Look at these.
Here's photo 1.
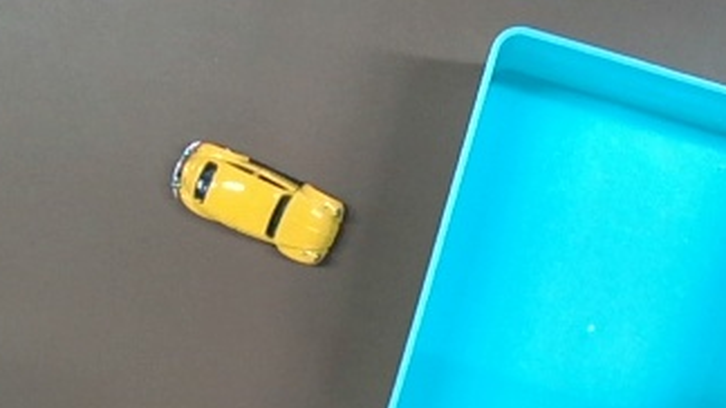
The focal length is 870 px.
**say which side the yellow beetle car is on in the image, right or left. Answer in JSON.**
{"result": "left"}

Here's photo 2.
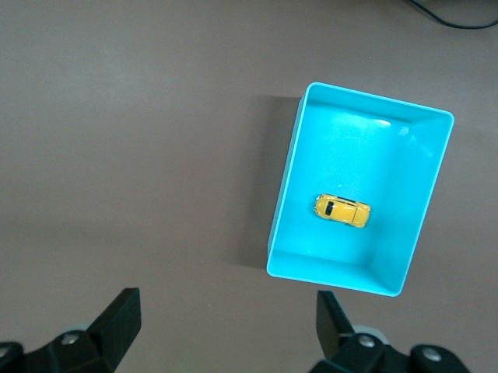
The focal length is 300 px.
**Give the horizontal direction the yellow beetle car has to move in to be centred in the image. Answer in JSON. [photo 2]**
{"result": "left"}

